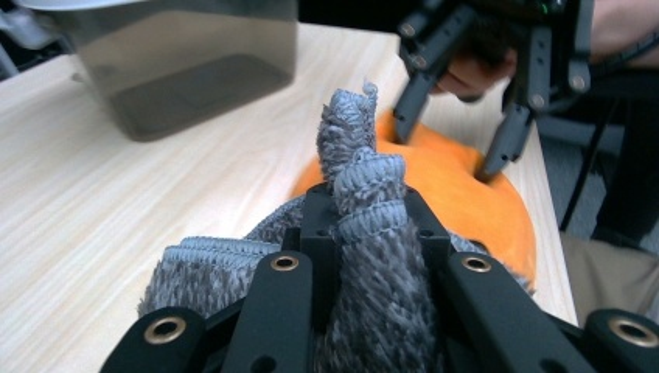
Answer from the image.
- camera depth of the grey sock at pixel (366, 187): 81 millimetres
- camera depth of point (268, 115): 348 millimetres
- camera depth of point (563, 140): 1403 millimetres
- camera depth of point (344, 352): 72 millimetres
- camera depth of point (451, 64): 226 millimetres
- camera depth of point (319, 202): 93 millimetres
